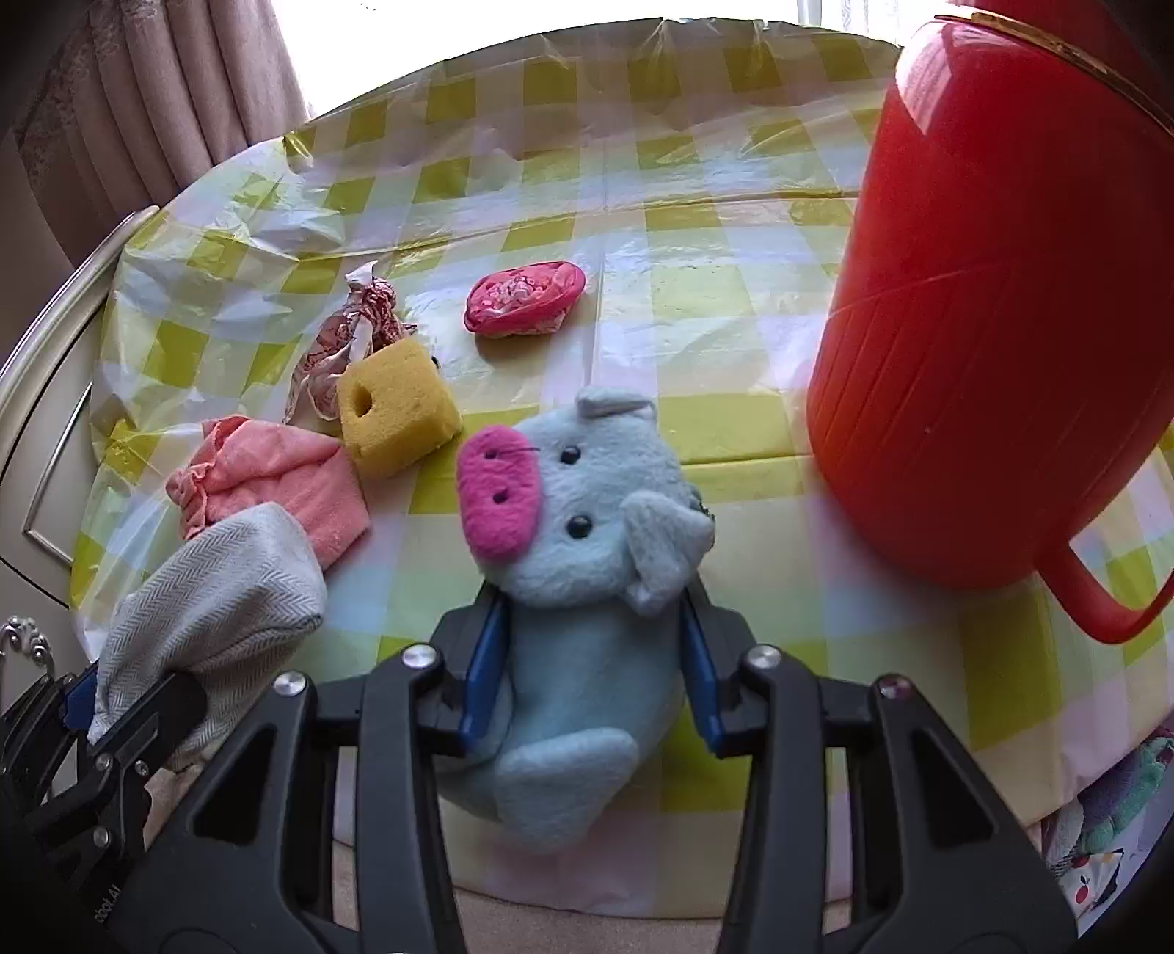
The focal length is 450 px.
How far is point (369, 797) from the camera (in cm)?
4.4
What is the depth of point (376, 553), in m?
0.18
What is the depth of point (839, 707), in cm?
6.5
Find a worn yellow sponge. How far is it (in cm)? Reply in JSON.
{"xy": [397, 409], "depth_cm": 18.6}
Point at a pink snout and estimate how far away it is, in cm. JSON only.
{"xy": [499, 485], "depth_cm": 10.4}
